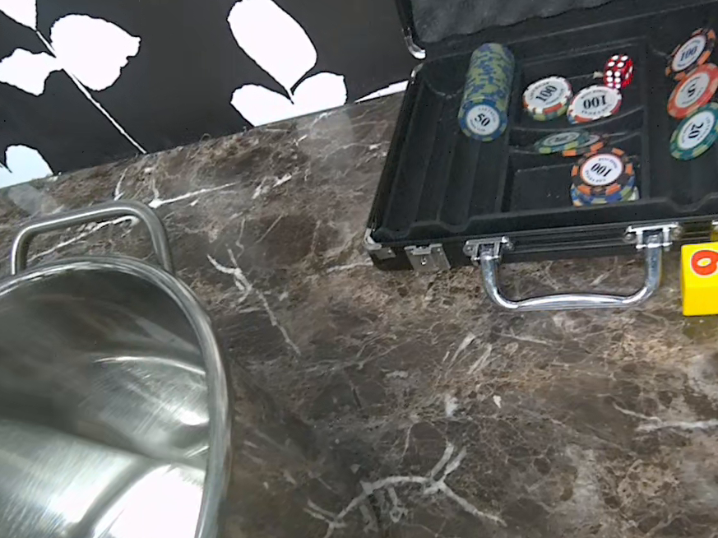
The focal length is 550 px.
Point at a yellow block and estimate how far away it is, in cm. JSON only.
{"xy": [709, 281], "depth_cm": 29.3}
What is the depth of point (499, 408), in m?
0.33
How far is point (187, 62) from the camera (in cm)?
57.9
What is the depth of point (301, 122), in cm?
56.2
